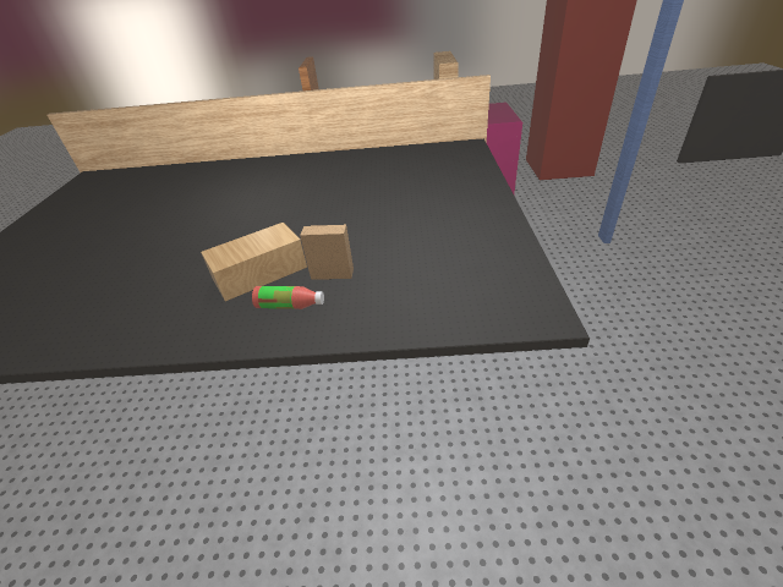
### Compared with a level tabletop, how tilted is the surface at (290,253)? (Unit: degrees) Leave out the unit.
90

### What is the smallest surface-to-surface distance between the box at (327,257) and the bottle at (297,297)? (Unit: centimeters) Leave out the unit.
7.7

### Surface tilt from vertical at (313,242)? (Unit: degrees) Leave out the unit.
0

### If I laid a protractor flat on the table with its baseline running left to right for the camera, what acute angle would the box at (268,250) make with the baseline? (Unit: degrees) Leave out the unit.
34

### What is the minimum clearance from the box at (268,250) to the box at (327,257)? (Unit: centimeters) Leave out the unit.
2.6

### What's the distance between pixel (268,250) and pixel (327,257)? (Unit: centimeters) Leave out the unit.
15.0

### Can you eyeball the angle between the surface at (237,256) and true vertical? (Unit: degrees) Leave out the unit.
88

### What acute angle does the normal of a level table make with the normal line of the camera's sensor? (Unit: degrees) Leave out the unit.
51

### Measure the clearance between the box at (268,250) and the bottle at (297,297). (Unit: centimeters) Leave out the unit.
5.1

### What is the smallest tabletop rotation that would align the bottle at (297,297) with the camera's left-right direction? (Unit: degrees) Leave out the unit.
7

